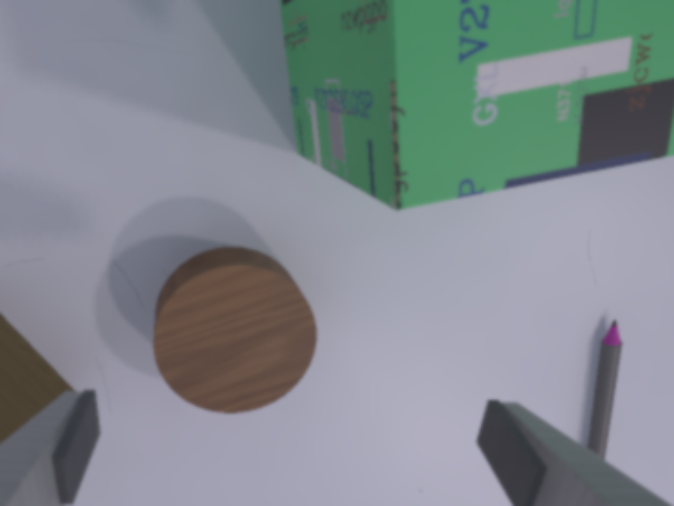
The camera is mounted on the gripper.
What distance is the surface at (67,235) from the camera at? In m, please.
0.161

How far away from the viewer does the pen at (604,391) sit? In m, please.
0.236

Quick one: depth of the box at (541,26)? In m, please.
0.098

If I'm looking through this camera, how far away is the surface at (537,394)? In m, please.
0.236

Quick check: how far is the box at (541,26) from the cylinder at (232,331)? In m, please.
0.112

